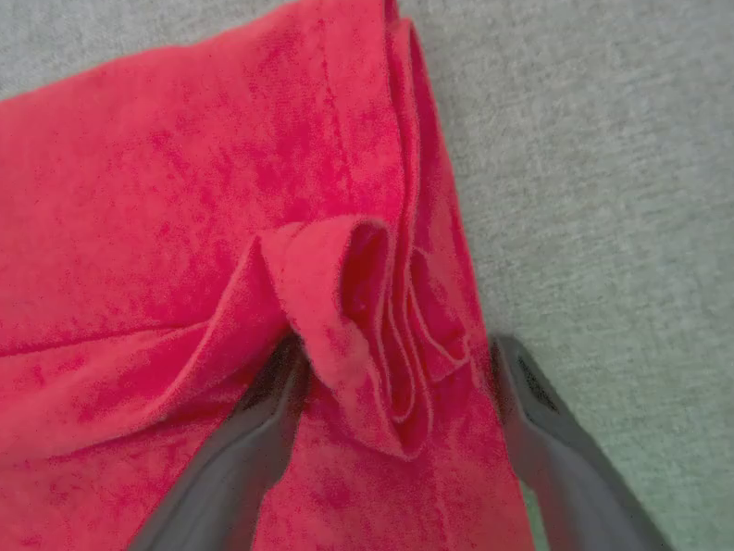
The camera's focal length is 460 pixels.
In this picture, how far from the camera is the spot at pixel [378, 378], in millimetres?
Around 84 mm

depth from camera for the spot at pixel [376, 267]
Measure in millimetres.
Around 85 mm

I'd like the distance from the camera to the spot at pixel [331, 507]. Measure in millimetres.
Around 96 mm

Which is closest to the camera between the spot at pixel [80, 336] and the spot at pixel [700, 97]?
The spot at pixel [700, 97]

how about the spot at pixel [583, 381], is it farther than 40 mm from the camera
Yes

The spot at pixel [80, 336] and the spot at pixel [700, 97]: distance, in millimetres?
Around 141 mm

